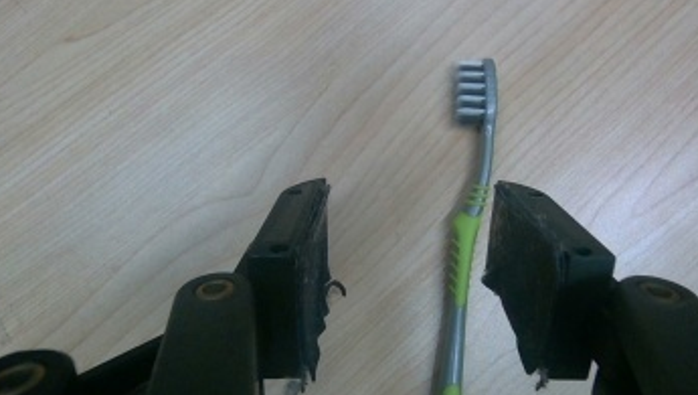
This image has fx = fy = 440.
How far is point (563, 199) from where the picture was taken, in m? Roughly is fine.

0.19 meters.

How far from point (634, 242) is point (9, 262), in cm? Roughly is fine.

27 centimeters.

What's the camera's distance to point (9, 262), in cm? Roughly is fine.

20 centimeters.

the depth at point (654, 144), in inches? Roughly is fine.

7 inches.

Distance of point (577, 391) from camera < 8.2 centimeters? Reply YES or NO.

NO.

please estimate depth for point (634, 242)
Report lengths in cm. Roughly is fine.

18 centimeters.

